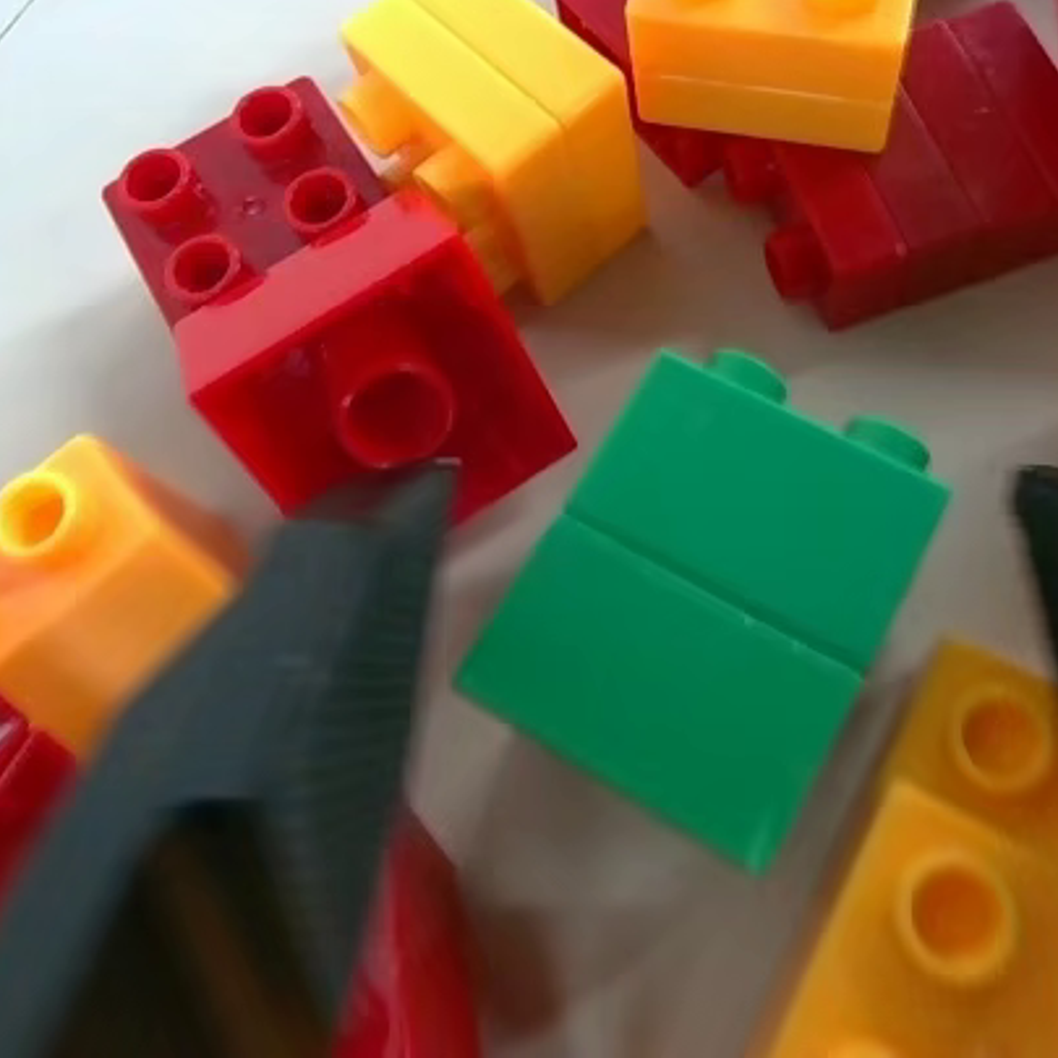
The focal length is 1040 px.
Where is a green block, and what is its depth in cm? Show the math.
Pixel: (709, 565)
Edge pixels: (619, 415), (913, 575)
Apparent size = √((913 − 619)² + (575 − 415)²) = 335 px
Physical size ≈ 3.1 cm
Depth = focal length × physical size ÷ apparent size = 1040 × 3.1 ÷ 335 = 9.6 cm
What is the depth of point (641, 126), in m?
0.133
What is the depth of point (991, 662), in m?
0.092
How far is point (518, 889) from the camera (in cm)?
9.9
